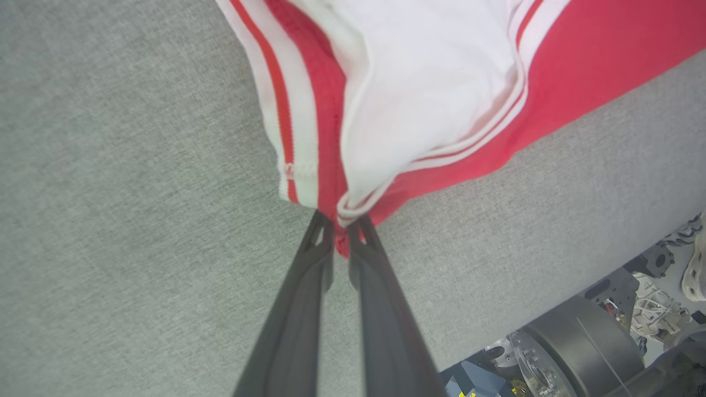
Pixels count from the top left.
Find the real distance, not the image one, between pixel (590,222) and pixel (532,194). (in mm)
Approximately 54 mm.

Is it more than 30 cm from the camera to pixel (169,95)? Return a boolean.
false

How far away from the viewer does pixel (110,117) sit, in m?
That's 0.111 m.

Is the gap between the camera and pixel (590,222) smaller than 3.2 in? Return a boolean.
false

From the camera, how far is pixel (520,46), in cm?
Around 12.0 cm.

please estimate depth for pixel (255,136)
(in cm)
About 12.0 cm from the camera.

